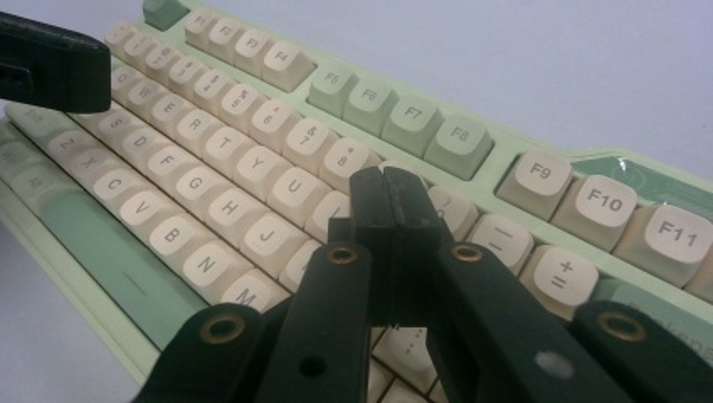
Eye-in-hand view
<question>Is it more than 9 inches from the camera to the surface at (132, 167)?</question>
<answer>nope</answer>
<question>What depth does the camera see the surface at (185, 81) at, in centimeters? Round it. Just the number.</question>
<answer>16</answer>
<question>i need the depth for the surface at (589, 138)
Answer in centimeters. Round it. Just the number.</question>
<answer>17</answer>
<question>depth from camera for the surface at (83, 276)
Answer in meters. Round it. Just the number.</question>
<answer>0.13</answer>
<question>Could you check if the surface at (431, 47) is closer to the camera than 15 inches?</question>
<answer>yep</answer>
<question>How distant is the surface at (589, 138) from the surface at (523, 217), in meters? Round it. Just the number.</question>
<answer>0.08</answer>
